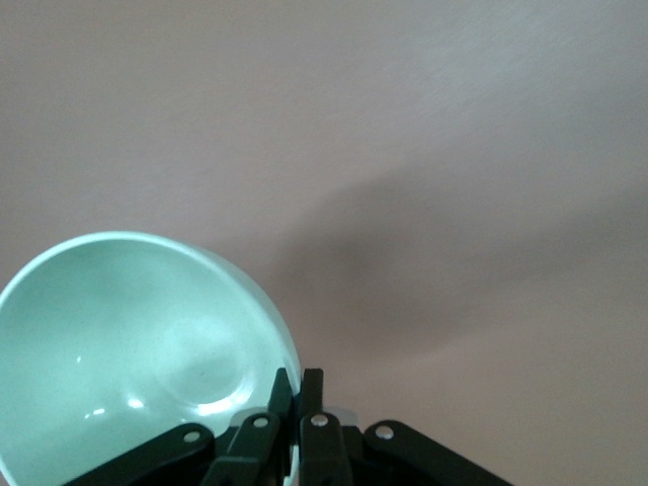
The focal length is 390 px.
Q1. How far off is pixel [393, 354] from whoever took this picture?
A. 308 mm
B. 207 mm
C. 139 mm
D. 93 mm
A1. A

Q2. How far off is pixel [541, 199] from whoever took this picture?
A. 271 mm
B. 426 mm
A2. A

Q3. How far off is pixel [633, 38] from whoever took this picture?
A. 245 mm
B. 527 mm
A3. A

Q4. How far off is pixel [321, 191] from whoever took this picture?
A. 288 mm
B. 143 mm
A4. A

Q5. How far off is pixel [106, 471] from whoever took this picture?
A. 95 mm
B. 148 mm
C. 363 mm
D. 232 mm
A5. A

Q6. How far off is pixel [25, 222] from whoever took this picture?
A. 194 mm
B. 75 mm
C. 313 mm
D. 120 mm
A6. C

